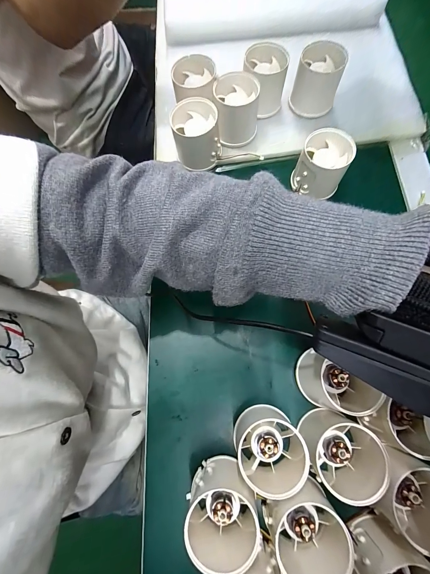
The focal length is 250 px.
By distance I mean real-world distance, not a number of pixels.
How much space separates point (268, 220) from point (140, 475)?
1.431 ft

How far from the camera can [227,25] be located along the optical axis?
13.26 inches

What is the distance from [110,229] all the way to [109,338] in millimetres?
263

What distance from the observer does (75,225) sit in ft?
0.480

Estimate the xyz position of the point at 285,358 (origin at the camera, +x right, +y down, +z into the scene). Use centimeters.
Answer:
(7.0, 7.2, 25.3)

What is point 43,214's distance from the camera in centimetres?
13.6

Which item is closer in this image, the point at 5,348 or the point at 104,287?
the point at 5,348

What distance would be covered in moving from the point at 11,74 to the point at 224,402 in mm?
668

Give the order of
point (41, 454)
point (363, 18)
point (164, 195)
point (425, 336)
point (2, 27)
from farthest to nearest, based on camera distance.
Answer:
point (2, 27) → point (363, 18) → point (41, 454) → point (164, 195) → point (425, 336)

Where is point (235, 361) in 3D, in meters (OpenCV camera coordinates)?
(0.020, 0.076, 0.257)

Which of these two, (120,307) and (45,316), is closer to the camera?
(45,316)

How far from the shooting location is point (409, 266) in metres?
0.113

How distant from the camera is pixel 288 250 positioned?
13.5cm

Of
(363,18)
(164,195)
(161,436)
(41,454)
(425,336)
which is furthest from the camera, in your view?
(363,18)

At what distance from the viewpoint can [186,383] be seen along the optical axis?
25.7 centimetres

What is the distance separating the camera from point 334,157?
270 millimetres

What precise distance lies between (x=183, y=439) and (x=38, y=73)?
65.1 centimetres

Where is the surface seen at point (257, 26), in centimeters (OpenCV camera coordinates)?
(6.1, -37.6, 36.3)

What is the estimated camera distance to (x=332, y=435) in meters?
0.212

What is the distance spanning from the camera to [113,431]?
1.092 feet

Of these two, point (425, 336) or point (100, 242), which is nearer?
point (425, 336)

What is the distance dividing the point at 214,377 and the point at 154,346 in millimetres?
70

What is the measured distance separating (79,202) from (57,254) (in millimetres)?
34
